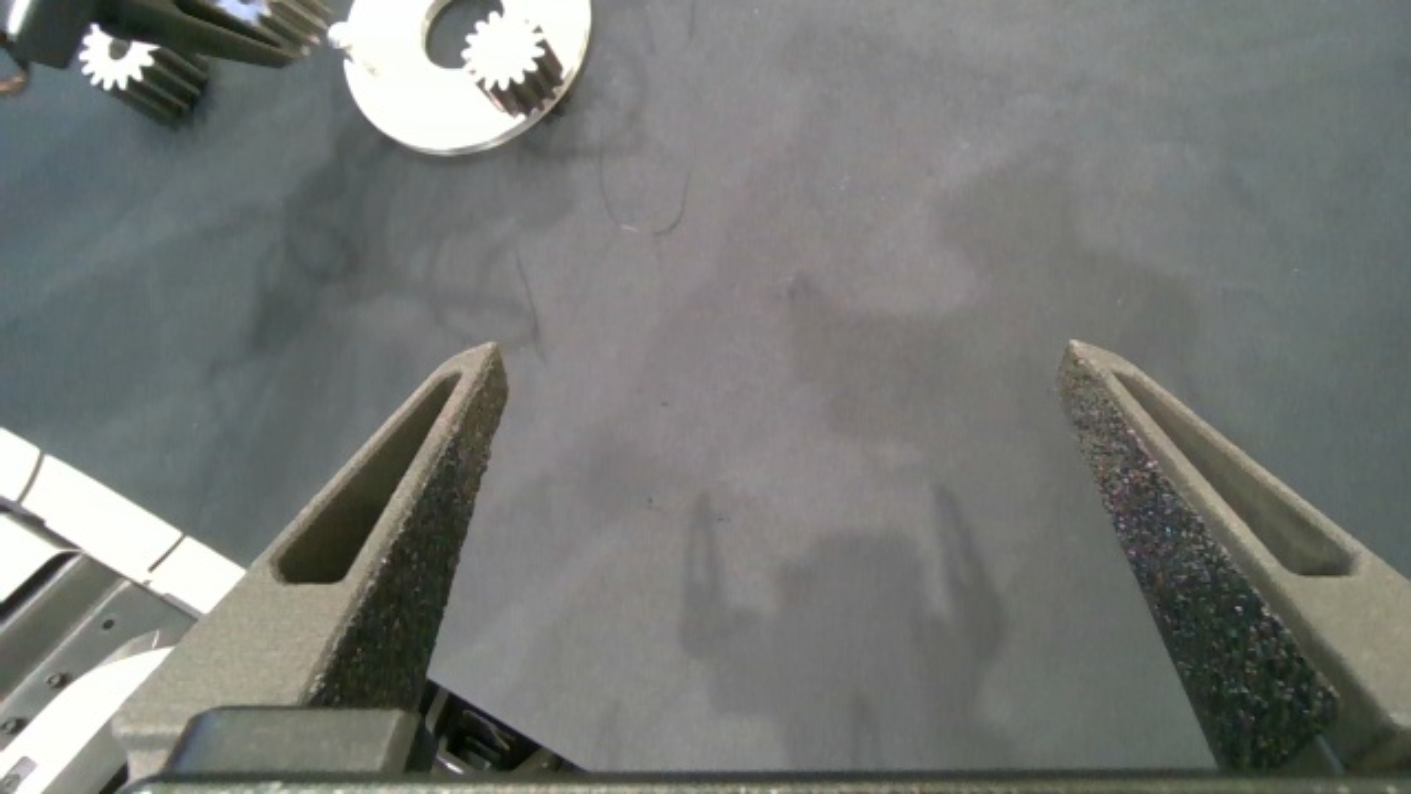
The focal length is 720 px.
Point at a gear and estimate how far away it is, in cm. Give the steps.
Position in the image: (512, 62)
Edge pixels: (479, 85), (545, 41)
Size in the image = √((545 - 479)² + (85 - 41)²) = 79 px
Physical size ≈ 3.6 cm
Distance from the camera = focal length × physical size / size in the image = 720 × 3.6 / 79 = 32.8 cm
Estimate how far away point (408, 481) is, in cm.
9.0
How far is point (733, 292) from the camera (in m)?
0.329
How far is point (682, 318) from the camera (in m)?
0.331
